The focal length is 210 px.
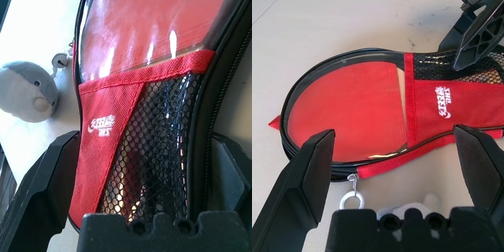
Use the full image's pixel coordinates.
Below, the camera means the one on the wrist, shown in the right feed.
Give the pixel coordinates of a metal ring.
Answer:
[352, 198]

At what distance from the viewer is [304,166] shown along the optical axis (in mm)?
86

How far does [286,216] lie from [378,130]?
0.161m

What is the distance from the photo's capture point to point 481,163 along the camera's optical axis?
3.51 inches

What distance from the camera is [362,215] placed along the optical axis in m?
0.063

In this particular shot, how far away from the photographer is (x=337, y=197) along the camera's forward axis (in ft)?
0.704

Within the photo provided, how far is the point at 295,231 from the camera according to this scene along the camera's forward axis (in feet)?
0.260

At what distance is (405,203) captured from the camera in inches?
7.83

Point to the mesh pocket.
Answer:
(434, 67)

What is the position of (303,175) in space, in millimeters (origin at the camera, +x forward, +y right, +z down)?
(82, -29, 19)

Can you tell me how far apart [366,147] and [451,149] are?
8.8 centimetres

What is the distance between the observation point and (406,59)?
0.889ft

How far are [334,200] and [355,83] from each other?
14.4 centimetres

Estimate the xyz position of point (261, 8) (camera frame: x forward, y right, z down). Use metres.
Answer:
(0.456, -0.256, -0.258)

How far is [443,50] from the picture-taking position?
273 millimetres

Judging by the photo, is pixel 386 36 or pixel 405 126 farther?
pixel 386 36

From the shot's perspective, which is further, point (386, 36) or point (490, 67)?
point (386, 36)

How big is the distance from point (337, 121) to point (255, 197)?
0.407 ft

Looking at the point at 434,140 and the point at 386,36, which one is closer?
the point at 434,140
